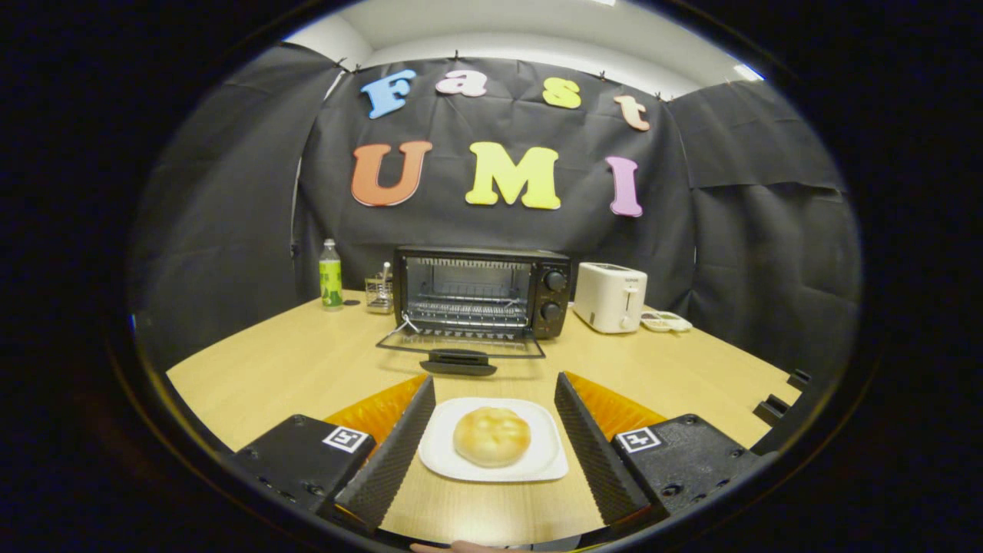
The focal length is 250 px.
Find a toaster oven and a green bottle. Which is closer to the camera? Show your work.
Toaster oven: pixel (479, 296), depth ≈ 64.6 cm
Green bottle: pixel (329, 263), depth ≈ 52.7 cm
Comparison: 52.7 < 64.6
Closer: green bottle
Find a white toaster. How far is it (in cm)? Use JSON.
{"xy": [609, 296], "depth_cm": 52.4}
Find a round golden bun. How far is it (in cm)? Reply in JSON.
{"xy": [493, 436], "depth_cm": 19.0}
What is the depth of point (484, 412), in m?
0.230
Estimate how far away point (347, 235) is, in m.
0.775
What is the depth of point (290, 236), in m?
0.713
